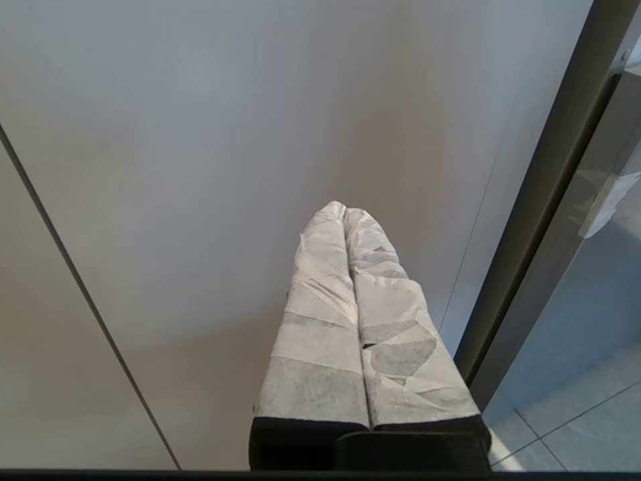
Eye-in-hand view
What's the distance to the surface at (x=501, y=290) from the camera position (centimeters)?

About 72.6 centimeters.

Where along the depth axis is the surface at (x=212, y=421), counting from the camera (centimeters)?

63.0 centimeters or so.

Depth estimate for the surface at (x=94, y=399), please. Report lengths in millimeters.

Roughly 486 millimeters from the viewpoint.

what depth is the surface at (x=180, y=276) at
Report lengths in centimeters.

About 42.5 centimeters from the camera.

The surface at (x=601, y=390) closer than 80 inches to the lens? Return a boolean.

true

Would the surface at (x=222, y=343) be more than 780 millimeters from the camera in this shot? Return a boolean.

false

